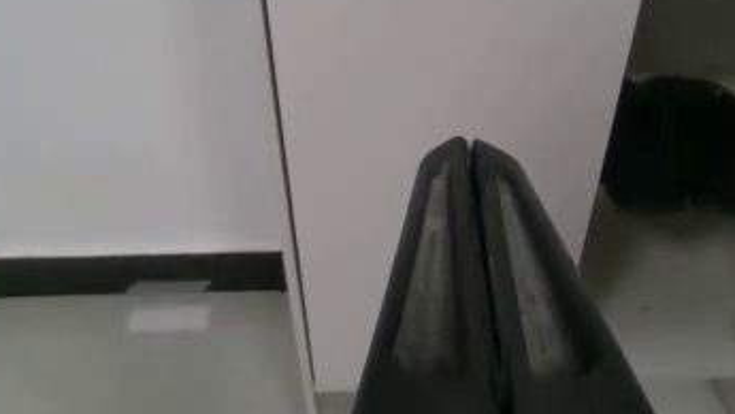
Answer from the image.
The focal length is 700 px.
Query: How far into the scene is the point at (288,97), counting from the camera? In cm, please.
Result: 49.3 cm from the camera.
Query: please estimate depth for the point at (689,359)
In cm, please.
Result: It's 70.4 cm away.
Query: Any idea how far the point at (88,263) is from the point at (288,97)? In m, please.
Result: Looks like 0.548 m.
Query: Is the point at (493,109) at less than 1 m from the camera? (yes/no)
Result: Yes
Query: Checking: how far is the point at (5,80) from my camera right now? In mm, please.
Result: 757 mm.
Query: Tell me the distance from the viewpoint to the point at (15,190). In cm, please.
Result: That's 85.3 cm.
